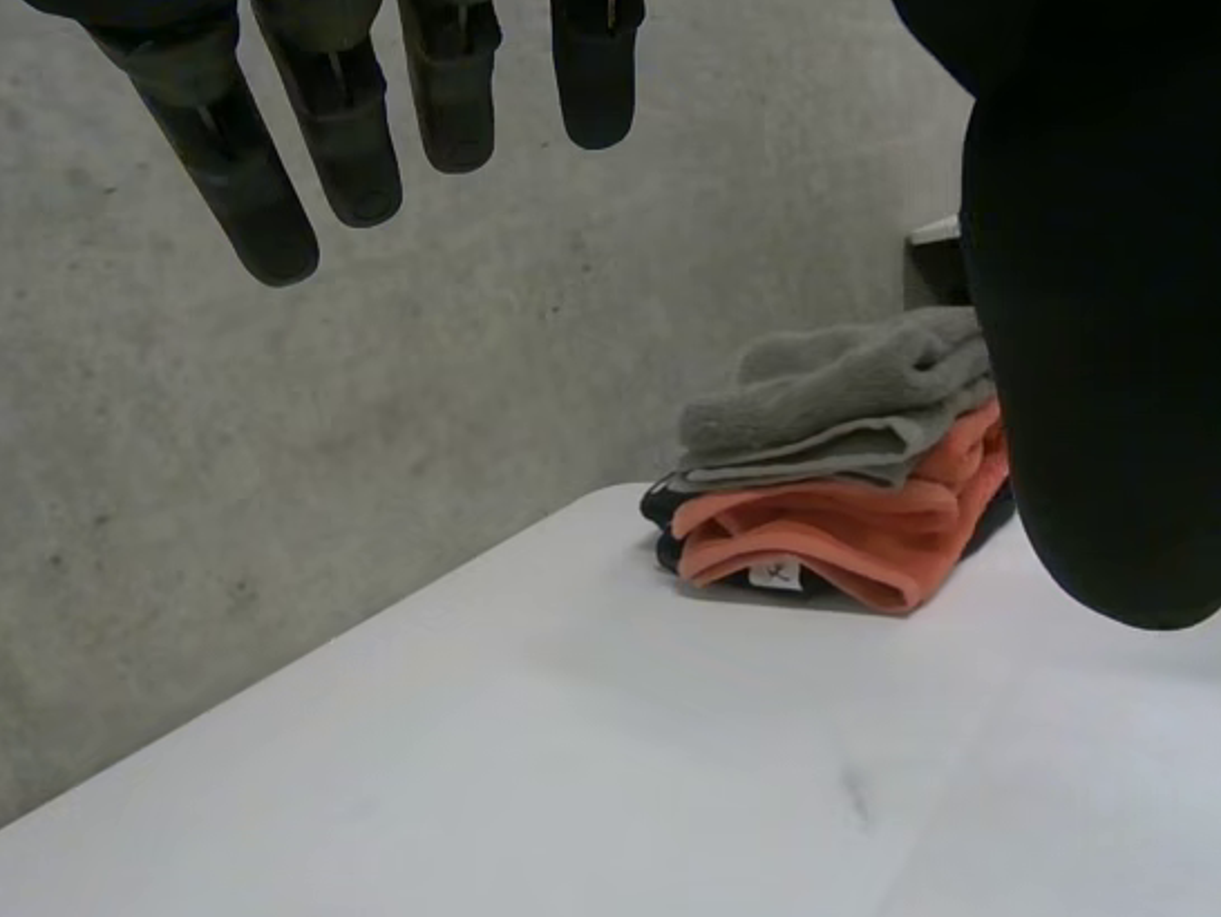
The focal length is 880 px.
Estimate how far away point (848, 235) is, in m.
1.526
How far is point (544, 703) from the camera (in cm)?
56.0
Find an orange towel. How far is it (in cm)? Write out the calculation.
Position in the image: (877, 542)
Opposite edges: (836, 480), (878, 610)
Apparent size = sqrt((878 - 836)^2 + (610 - 480)^2) = 137 px
Real size: about 8.9 cm
Distance from the camera = focal length * real size / apparent size = 880 * 8.9 / 137 = 57.2 cm
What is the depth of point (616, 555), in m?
0.794
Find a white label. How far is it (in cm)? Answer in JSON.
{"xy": [783, 573], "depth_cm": 59.9}
